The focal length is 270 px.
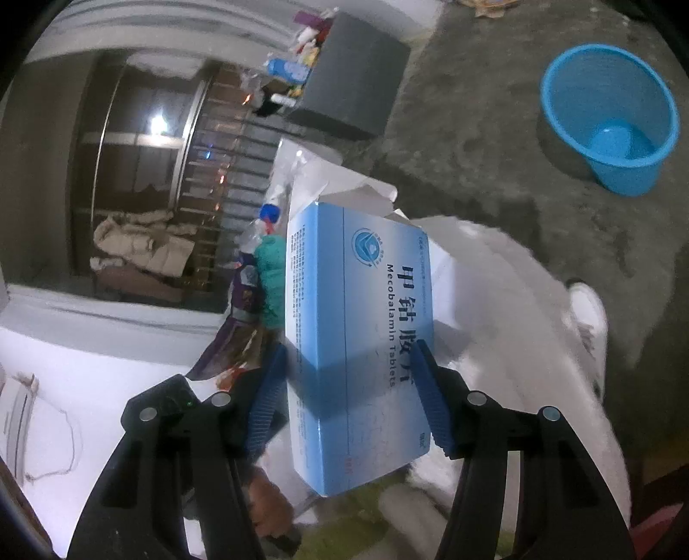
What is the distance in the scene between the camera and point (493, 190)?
577mm

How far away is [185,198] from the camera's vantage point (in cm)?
197.7

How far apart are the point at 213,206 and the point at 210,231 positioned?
0.805ft

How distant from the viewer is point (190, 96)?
165.4cm

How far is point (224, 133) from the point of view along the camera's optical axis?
1.835 meters

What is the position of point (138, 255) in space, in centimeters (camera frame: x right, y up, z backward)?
(-159.3, 21.5, -149.5)

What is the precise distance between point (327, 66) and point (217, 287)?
231.4 cm

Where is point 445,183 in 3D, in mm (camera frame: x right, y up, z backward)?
(281, 302, -718)

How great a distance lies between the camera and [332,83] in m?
0.805

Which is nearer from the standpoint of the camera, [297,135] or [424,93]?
[424,93]

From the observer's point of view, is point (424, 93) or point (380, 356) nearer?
point (380, 356)

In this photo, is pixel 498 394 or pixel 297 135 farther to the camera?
pixel 297 135

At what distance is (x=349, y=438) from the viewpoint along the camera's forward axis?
0.096 m

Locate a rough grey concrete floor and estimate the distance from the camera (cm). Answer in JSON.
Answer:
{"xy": [474, 129], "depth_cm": 61.6}

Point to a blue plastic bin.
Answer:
(609,121)

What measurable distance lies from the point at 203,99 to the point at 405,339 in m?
2.483

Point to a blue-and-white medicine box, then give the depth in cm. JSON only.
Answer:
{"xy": [358, 328], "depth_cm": 10.7}

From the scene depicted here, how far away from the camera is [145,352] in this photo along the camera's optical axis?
1162mm

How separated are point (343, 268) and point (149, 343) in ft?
5.507

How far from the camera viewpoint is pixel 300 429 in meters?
0.098
